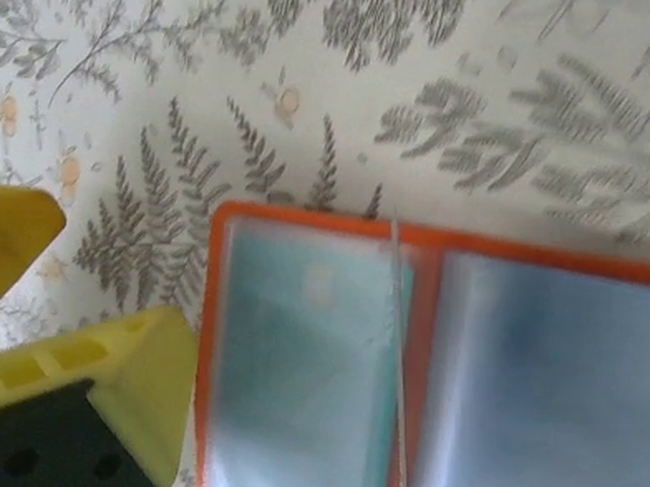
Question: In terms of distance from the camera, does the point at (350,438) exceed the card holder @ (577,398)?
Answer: Yes.

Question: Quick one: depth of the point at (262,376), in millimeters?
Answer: Approximately 201 millimeters.

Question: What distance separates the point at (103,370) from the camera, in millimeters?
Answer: The camera is 135 millimeters from the point at (103,370).

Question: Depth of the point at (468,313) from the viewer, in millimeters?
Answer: Maybe 162 millimeters.

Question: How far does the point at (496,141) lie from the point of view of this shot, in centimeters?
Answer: Depth: 16.0 centimeters.

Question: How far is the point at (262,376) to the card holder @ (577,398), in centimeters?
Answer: Just about 9.7 centimeters.

